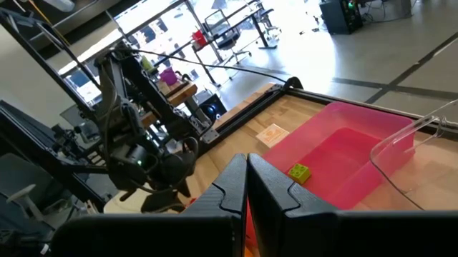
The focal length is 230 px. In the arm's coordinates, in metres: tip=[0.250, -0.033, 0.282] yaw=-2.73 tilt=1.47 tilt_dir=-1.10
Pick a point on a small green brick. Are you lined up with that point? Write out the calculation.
Small green brick: at (299, 173)
Going straight down, the gripper lands: below the image
Gap right in the image ~ -0.012 m
Gap up in the image ~ 0.291 m
Image right, in the arm's axes = (cos(yaw), sin(yaw)) = (cos(-2.73), sin(-2.73)) = (-0.916, -0.400)
Image up, in the arm's axes = (-sin(yaw), cos(yaw)) = (0.400, -0.916)
Move = gap right * image right + gap up * image up = -0.012 * (-0.916, -0.400) + 0.291 * (0.400, -0.916) = (0.127, -0.262) m
New position = tip + move = (0.250, -0.033) + (0.127, -0.262) = (0.377, -0.295) m
Distance to move = sqrt(0.127**2 + (-0.262)**2) = 0.291 m
Lined up (within 0.02 m)? 0.291 >= 0.02, so no
